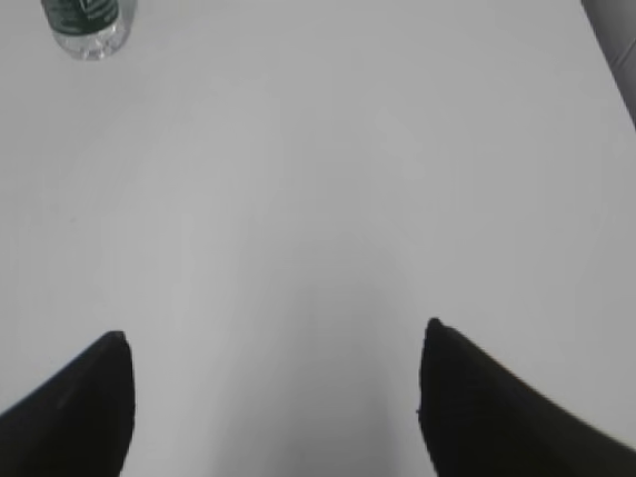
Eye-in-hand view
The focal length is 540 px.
Compared with the jaws, the bottle is off to the left.
From the hand camera's perspective, the bottle is offset from the gripper centerline by 50 mm up.
Only counting the approach direction, the bottle is forward of the fingertip plane by 387 mm.
